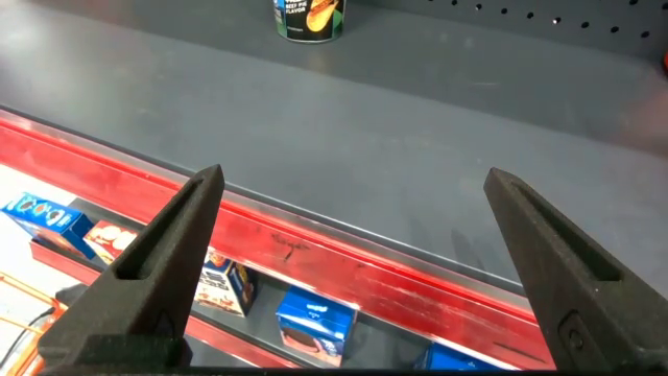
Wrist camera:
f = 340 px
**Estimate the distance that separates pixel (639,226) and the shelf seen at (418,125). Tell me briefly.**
Close to 0.136 m.

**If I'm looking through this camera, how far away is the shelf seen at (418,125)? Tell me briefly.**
0.239 m.

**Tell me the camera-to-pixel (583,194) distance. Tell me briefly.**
Approximately 0.203 m.

